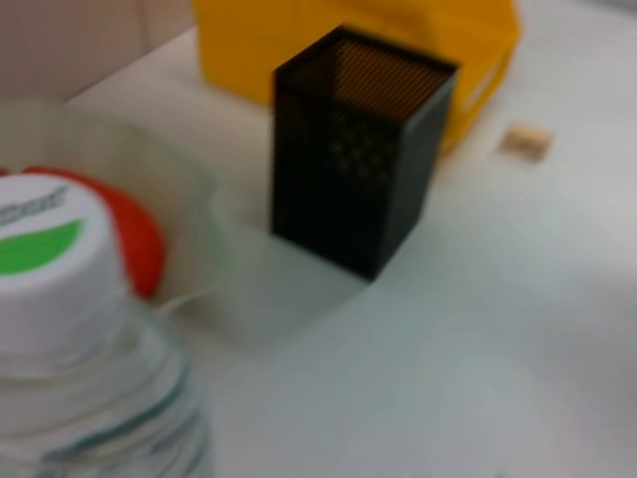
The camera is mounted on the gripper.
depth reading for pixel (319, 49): 334 mm
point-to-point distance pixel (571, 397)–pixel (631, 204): 187 mm
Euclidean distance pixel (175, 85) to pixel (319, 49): 194 mm
